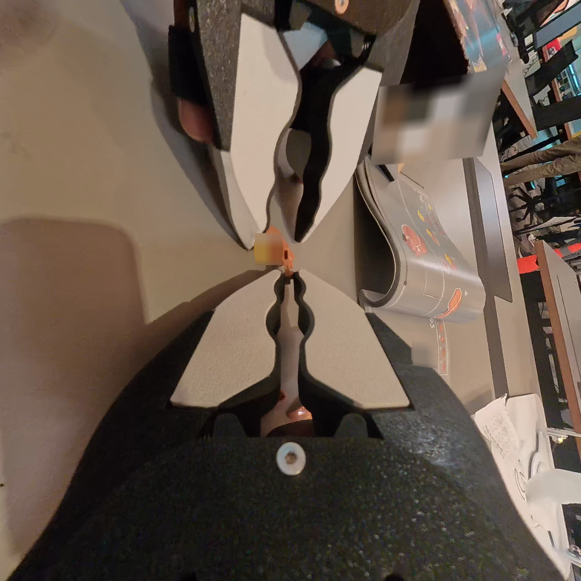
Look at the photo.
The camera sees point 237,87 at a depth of 90 mm.
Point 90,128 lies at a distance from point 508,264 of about 580 mm.
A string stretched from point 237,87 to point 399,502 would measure 128 mm.
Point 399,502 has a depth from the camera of 44 mm.
